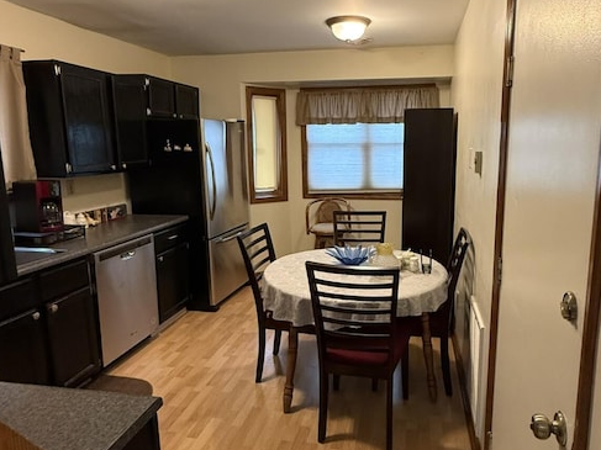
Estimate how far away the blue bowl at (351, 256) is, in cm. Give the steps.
Edge pixels: (325, 253), (372, 253)
Real span ≈ 30.2 cm
Apparent span = 372 - 325 = 47 px
Focal length ≈ 430 px
Depth = focal length * real span / apparent span = 430 * 30.2 / 47 = 276.3 cm
